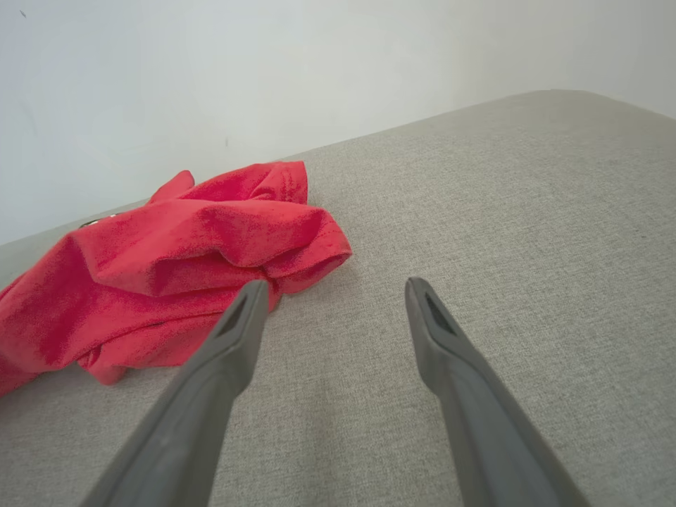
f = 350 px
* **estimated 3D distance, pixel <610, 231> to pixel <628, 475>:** 138mm.
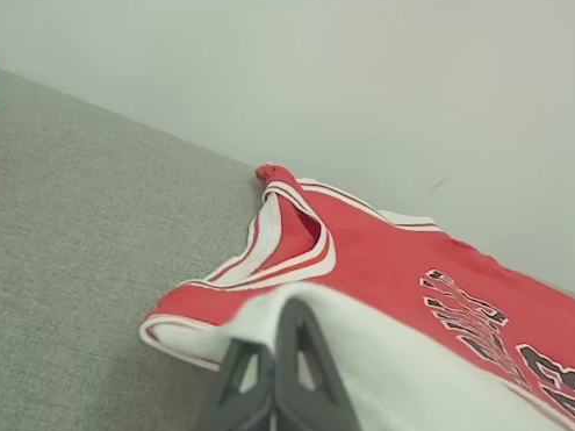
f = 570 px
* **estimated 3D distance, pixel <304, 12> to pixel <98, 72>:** 212mm.
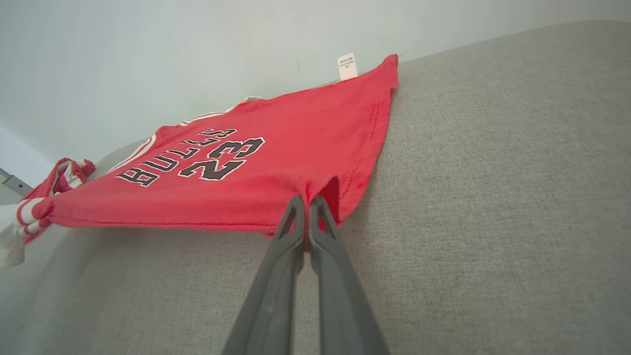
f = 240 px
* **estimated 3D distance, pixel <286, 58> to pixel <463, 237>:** 531mm.
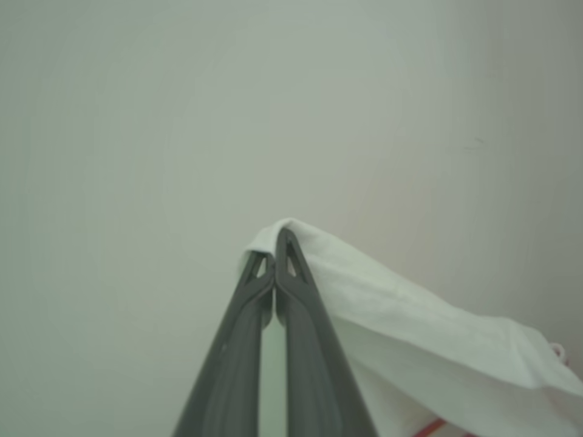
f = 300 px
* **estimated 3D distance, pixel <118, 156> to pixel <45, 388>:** 273mm.
